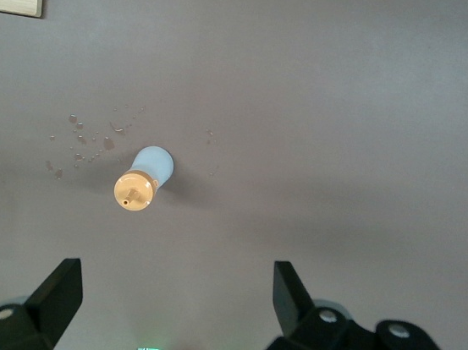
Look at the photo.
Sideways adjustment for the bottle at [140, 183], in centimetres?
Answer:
6.8 centimetres to the left or so.
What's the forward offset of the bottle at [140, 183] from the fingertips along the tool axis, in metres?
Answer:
Approximately 0.272 metres.
